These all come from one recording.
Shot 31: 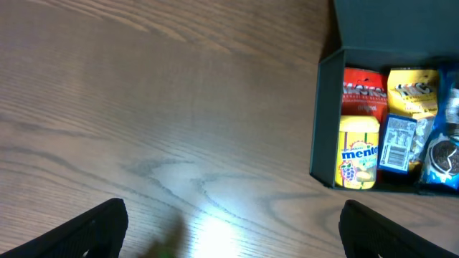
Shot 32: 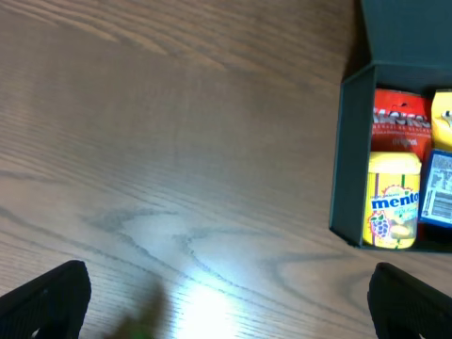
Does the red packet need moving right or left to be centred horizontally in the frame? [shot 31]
left
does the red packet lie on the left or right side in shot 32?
right
